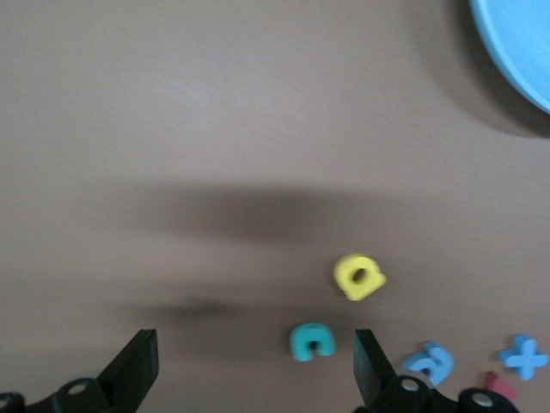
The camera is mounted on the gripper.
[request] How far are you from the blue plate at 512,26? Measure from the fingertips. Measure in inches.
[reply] 8.7 inches.
